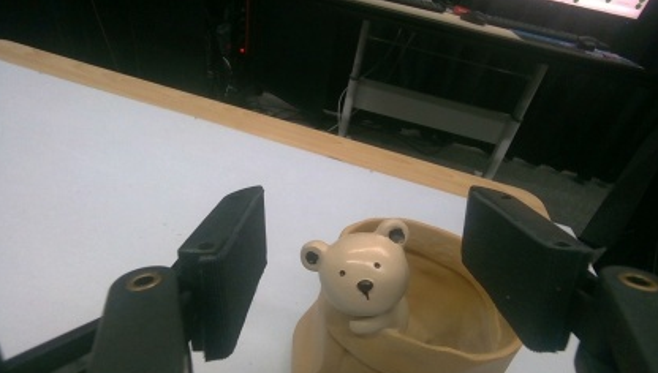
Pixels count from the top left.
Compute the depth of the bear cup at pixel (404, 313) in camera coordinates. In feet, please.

0.4 feet

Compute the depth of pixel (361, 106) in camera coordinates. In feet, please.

5.7 feet

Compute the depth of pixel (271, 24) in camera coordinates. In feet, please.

6.0 feet

